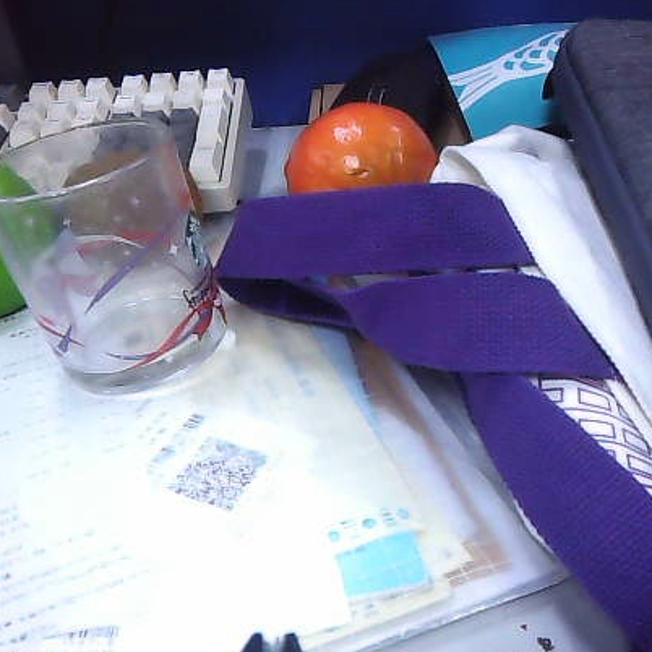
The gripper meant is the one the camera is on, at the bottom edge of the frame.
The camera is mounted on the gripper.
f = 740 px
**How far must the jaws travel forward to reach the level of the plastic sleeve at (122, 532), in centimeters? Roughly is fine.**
12 cm or so.

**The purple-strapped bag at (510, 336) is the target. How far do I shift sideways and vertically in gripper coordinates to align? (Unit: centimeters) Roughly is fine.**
The in-plane displacement from the gripper axis to the purple-strapped bag at (510, 336) amounts to 6 cm right and 4 cm down.

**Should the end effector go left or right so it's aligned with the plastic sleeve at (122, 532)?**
Left, that's it.

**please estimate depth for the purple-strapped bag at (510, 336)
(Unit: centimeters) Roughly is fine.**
The purple-strapped bag at (510, 336) sits about 24 cm away.

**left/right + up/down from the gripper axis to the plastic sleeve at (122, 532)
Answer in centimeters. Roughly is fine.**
In gripper coordinates, pointing the fingers straight at the plastic sleeve at (122, 532) calls for a shift of 7 cm left and 10 cm down.

